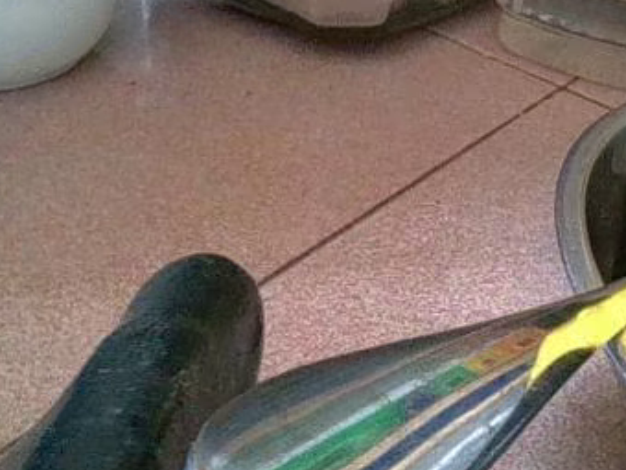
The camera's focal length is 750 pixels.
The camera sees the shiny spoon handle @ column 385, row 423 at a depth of 7 cm.
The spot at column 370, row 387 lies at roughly 8 cm from the camera.
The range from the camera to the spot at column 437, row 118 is 23 cm.
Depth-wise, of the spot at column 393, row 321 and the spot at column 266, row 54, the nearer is the spot at column 393, row 321.
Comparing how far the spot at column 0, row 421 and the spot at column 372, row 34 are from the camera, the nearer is the spot at column 0, row 421.
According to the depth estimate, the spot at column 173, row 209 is 19 cm from the camera.
